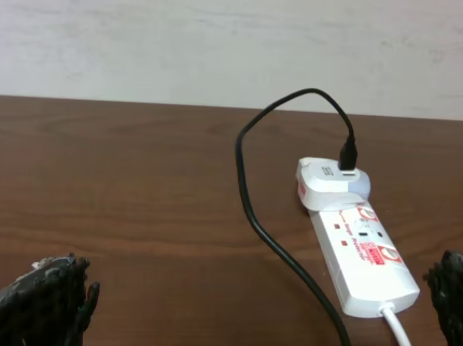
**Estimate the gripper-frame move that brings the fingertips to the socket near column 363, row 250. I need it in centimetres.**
right: 9.6 cm, down: 12.6 cm, forward: 17.2 cm

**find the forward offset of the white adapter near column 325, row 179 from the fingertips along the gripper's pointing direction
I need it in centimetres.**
23.4 cm

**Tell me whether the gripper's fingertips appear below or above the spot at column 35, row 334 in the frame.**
above

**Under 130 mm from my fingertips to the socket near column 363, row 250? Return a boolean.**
false

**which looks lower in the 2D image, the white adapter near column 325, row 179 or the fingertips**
the fingertips

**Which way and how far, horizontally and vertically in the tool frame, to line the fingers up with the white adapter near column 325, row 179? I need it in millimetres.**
right: 71 mm, down: 89 mm

